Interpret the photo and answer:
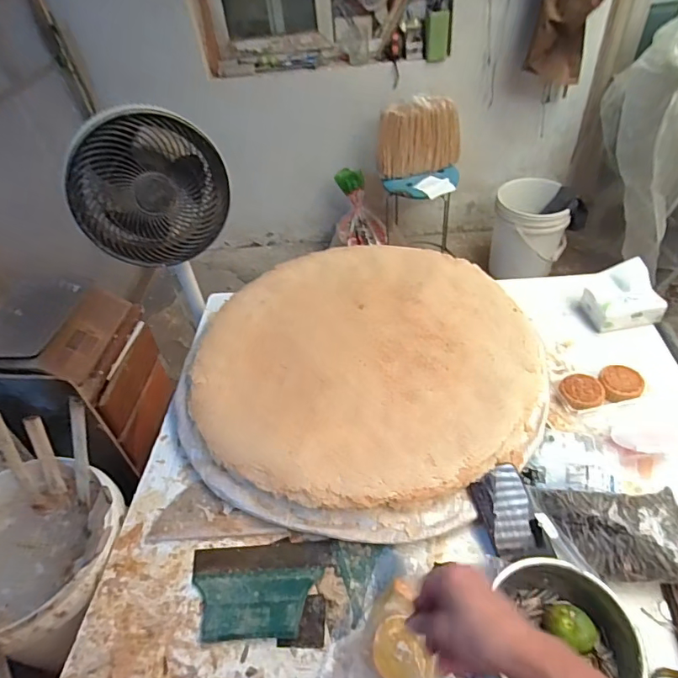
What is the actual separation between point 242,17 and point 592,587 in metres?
2.13

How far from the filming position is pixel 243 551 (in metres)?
0.70

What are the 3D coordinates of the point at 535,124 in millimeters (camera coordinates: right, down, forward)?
(840, -915, 2020)

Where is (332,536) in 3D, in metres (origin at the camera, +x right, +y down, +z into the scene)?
(-0.009, 0.282, 0.675)

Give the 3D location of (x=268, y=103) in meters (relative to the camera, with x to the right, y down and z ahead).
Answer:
(-0.303, -1.018, 2.039)

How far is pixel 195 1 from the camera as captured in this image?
1.79m

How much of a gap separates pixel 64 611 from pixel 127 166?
719 millimetres

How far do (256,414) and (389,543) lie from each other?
294mm

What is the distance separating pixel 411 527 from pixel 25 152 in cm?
165.8

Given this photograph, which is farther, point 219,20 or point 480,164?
point 480,164

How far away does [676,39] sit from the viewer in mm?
1532

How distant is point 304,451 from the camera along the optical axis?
72.9 centimetres

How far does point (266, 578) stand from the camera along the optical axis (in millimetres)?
663

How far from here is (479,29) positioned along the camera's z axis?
5.891 ft

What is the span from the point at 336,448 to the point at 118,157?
62.7 centimetres

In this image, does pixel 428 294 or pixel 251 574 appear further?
pixel 428 294

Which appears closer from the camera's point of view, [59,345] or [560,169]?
[59,345]

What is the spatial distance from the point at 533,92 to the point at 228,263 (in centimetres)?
155.7

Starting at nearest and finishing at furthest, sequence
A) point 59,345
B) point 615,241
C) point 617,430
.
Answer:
point 617,430, point 59,345, point 615,241

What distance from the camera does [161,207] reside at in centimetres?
90.1

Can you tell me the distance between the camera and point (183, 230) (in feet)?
3.08

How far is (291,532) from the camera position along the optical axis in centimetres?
70.7

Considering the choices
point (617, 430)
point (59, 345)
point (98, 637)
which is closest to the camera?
point (98, 637)
